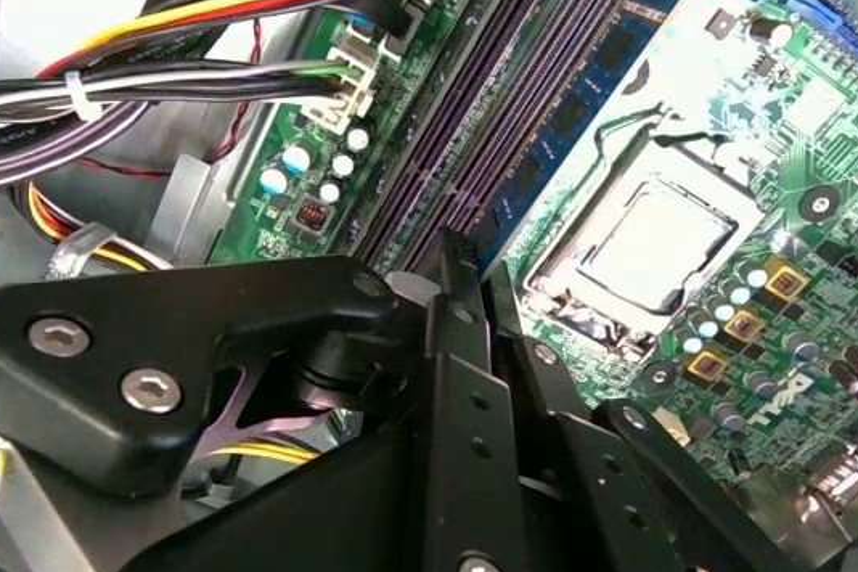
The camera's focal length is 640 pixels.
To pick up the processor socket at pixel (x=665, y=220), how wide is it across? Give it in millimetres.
65 millimeters
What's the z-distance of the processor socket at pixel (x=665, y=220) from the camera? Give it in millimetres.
192 millimeters
